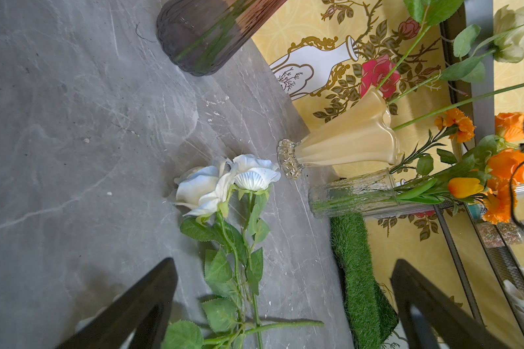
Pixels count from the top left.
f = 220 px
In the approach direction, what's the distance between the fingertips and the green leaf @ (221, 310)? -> 0.082 m
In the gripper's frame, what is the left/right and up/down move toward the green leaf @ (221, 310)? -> Left: 0.068 m, then down: 0.181 m
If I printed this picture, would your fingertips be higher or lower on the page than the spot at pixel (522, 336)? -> Higher
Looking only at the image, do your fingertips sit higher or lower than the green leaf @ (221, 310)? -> Higher
